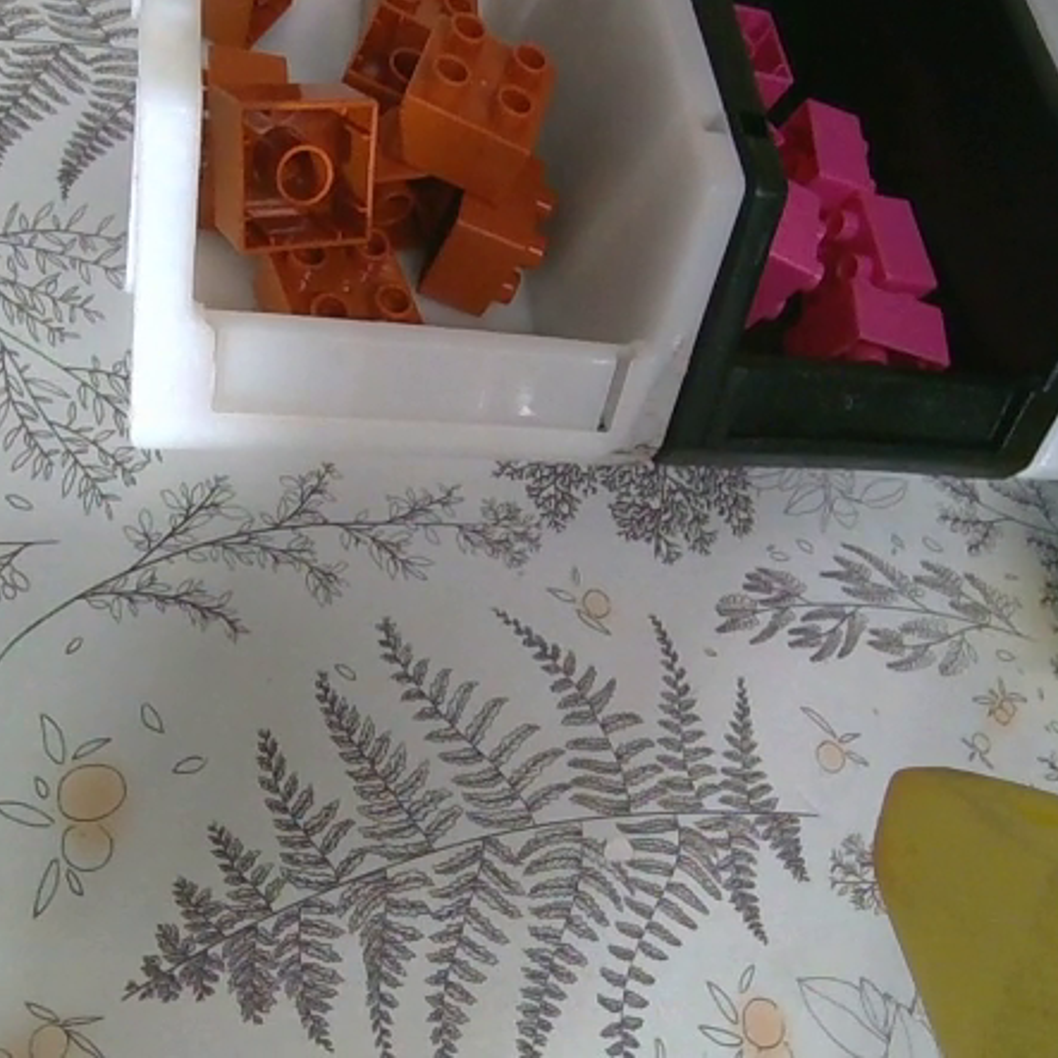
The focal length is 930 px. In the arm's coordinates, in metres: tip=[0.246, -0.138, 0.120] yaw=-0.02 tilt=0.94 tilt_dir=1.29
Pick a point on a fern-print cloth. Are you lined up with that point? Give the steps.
Fern-print cloth: pixel (347, 758)
Spot straight below the gripper: (235, 879)
Offset right in the image ≈ 0.023 m
Offset up in the image ≈ 0.024 m
Image right, in the arm's axes = (cos(yaw), sin(yaw)) = (cos(-0.02), sin(-0.02)) = (1.000, -0.020)
Image up, in the arm's axes = (-sin(yaw), cos(yaw)) = (0.020, 1.000)
Move = offset right × image right + offset up × image up = 0.023 × (1.000, -0.020) + 0.024 × (0.020, 1.000) = (0.023, 0.024) m
Target = tip + move = (0.246, -0.138) + (0.023, 0.024) = (0.269, -0.114) m
Distance to move = √(0.023² + 0.024²) = 0.033 m
Lined up (within 0.02 m)? 0.033 ≥ 0.02, so no
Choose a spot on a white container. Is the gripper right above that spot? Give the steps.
White container: pixel (569, 371)
Spot straight below the gripper: (235, 879)
Offset right in the image ≈ 0.060 m
Offset up in the image ≈ 0.102 m
Image right, in the arm's axes = (cos(yaw), sin(yaw)) = (cos(-0.02), sin(-0.02)) = (1.000, -0.020)
Image up, in the arm's axes = (-sin(yaw), cos(yaw)) = (0.020, 1.000)
Move = offset right × image right + offset up × image up = 0.060 × (1.000, -0.020) + 0.102 × (0.020, 1.000) = (0.062, 0.101) m
Target = tip + move = (0.246, -0.138) + (0.062, 0.101) = (0.308, -0.037) m
Distance to move = √(0.062² + 0.101²) = 0.119 m
Lined up (within 0.02 m)? 0.119 ≥ 0.02, so no
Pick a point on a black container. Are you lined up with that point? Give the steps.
Black container: pixel (899, 8)
Spot straight below the gripper: (235, 879)
Offset right in the image ≈ 0.182 m
Offset up in the image ≈ 0.250 m
Image right, in the arm's axes = (cos(yaw), sin(yaw)) = (cos(-0.02), sin(-0.02)) = (1.000, -0.020)
Image up, in the arm's axes = (-sin(yaw), cos(yaw)) = (0.020, 1.000)
Move = offset right × image right + offset up × image up = 0.182 × (1.000, -0.020) + 0.250 × (0.020, 1.000) = (0.187, 0.246) m
Target = tip + move = (0.246, -0.138) + (0.187, 0.246) = (0.433, 0.108) m
Distance to move = √(0.187² + 0.246²) = 0.309 m
Lined up (within 0.02 m)? 0.309 ≥ 0.02, so no
